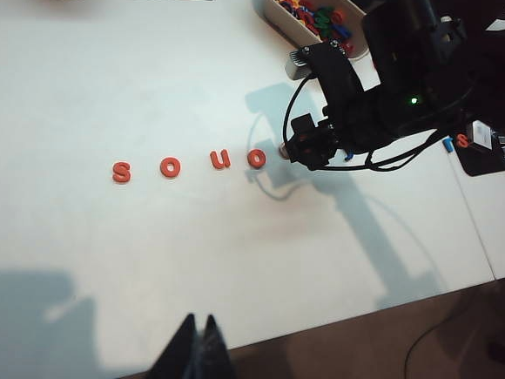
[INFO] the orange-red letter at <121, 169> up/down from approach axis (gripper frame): 14.1 cm down
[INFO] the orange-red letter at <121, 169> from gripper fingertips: 38.6 cm
